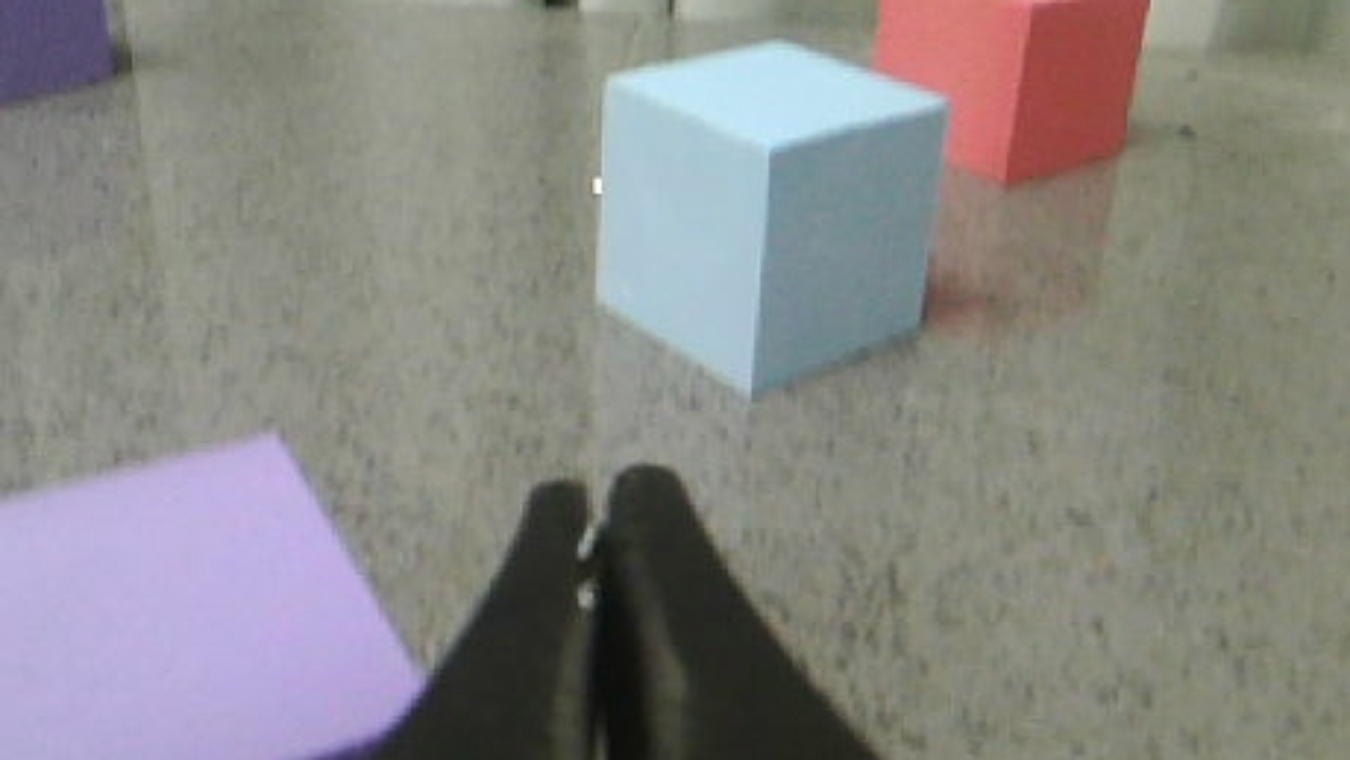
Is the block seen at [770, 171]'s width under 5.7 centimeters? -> nope
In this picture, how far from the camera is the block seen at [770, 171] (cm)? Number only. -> 31.8
